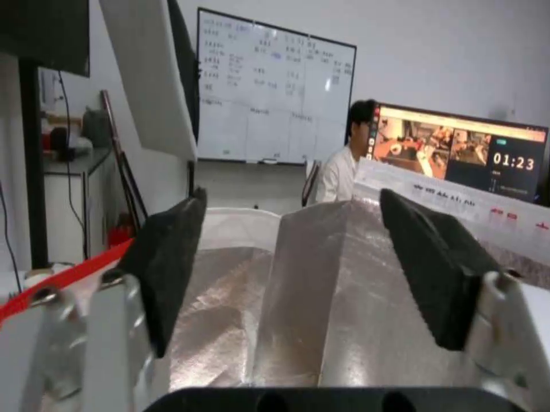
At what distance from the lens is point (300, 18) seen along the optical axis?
8.666ft

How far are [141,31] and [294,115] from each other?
5.628 ft

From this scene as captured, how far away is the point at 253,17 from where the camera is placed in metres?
2.516

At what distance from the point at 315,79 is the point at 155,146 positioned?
1.727 meters

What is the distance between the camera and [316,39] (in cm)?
271.9

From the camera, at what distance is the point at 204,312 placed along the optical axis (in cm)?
26.5

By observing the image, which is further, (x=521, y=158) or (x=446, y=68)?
(x=446, y=68)

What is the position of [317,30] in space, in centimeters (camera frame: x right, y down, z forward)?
(39.7, -129.8, 272.0)

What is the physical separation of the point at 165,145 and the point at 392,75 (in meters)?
2.542

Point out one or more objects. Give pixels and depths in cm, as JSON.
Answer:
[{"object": "monitor", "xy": [458, 158], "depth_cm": 115.9}, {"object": "whiteboard", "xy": [270, 95], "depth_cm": 270.7}]

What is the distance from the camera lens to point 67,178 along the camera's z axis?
1.440 m

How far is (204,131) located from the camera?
257.2cm

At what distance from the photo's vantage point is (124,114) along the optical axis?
8.199ft

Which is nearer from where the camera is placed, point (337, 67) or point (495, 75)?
point (337, 67)

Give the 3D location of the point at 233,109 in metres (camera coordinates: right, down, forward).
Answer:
(-0.405, -0.696, 2.621)

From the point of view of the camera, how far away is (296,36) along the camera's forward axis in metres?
2.651

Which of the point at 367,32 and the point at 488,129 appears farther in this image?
the point at 367,32

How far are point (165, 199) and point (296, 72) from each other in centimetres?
159.6
